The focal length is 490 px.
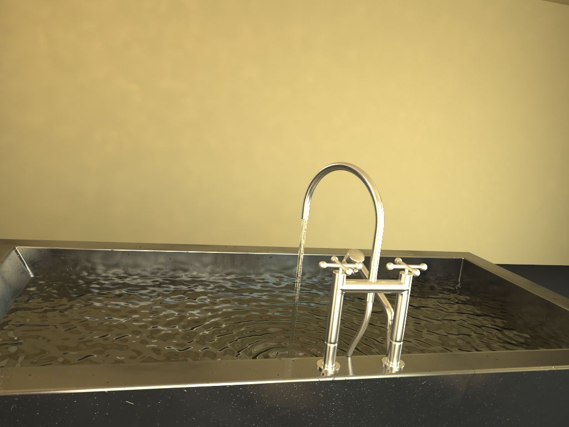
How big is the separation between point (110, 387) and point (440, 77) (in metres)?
4.42

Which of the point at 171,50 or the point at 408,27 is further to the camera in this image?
the point at 408,27

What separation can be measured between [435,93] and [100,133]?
3.04m

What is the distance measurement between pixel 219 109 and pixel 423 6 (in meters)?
2.09

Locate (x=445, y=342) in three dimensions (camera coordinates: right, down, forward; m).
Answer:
(0.52, 0.44, 1.60)

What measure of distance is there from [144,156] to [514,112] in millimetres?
3610

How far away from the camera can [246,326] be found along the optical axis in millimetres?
1573

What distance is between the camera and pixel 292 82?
170 inches

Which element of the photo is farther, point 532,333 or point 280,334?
point 532,333

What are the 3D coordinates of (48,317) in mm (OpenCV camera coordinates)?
(-715, 338, 1489)

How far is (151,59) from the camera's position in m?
4.00

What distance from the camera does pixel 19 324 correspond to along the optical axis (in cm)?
143

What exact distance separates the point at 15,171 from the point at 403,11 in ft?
11.7

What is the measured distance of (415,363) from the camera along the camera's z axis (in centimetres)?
118

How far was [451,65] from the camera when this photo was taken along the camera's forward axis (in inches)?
184

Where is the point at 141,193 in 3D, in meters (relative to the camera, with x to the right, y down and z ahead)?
(-1.21, -0.11, 4.18)

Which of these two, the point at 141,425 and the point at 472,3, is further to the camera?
the point at 472,3

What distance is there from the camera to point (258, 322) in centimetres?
160

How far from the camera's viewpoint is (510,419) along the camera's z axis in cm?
123

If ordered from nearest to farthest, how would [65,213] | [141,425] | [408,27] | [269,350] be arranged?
1. [141,425]
2. [269,350]
3. [65,213]
4. [408,27]

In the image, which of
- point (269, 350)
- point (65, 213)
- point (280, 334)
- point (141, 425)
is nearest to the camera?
point (141, 425)

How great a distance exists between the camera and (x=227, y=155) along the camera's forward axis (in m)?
4.30

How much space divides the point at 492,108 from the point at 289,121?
6.81ft
